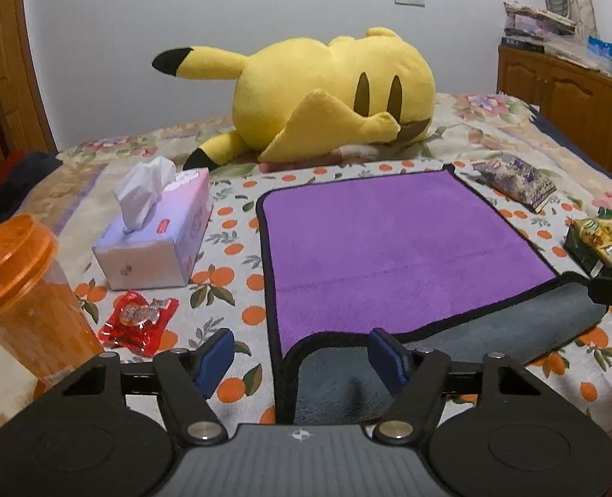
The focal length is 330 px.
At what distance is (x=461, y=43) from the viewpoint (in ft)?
4.491

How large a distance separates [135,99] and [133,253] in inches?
59.37

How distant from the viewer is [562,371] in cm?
18.2

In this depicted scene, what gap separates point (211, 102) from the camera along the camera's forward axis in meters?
1.453

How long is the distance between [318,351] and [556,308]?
0.676ft

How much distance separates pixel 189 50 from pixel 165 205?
0.343 meters

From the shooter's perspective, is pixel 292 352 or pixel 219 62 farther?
pixel 219 62

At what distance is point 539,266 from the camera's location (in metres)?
0.277

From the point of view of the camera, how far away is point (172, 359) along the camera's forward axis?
0.091m

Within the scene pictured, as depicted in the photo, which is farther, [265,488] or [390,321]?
[390,321]

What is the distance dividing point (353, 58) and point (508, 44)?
5.103 feet

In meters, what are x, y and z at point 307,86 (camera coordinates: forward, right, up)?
(0.482, 0.003, 0.263)

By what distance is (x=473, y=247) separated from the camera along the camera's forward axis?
309 millimetres

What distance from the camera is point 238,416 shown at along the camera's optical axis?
0.187 meters

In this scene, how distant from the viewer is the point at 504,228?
0.332 meters

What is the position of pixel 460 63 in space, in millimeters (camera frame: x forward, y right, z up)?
(1442, 860, 1039)

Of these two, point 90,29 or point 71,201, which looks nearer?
point 71,201
